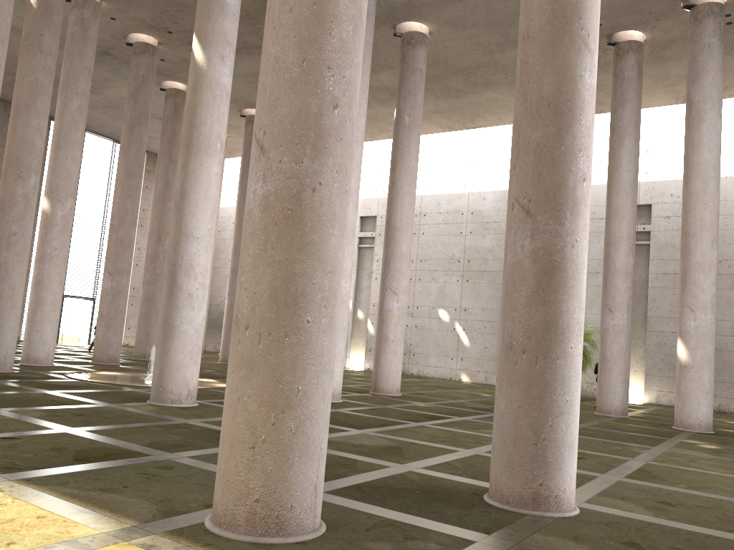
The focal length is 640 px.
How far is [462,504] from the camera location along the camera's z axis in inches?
229

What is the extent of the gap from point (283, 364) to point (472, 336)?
23.1 m

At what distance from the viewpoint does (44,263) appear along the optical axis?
1703 centimetres

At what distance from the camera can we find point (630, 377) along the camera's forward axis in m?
23.5

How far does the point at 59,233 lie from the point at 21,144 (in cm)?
319

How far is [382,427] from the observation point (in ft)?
34.5

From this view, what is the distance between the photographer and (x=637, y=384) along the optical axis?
2328 centimetres

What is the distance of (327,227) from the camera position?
15.3ft

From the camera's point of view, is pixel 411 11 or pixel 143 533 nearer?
pixel 143 533

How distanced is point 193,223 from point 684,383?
451 inches

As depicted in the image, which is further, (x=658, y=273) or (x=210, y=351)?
(x=210, y=351)

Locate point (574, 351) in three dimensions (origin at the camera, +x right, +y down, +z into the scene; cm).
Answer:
(193, 72, 592)

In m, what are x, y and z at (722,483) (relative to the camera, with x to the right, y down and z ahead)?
(4.51, 2.65, 8.06)

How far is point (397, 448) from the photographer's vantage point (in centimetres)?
859

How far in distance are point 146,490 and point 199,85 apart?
8234 mm

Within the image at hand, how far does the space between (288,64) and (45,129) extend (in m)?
12.8

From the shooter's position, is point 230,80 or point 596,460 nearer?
point 596,460

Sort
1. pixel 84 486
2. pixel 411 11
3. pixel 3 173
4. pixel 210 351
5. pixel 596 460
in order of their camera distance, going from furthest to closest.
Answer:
pixel 210 351, pixel 411 11, pixel 3 173, pixel 596 460, pixel 84 486

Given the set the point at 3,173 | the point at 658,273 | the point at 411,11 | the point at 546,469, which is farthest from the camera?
the point at 658,273

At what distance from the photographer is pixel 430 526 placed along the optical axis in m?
5.02

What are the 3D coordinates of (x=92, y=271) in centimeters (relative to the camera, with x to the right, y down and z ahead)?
(-1363, -16, 3159)

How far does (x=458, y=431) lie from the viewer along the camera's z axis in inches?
429

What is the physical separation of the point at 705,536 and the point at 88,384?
38.2 feet
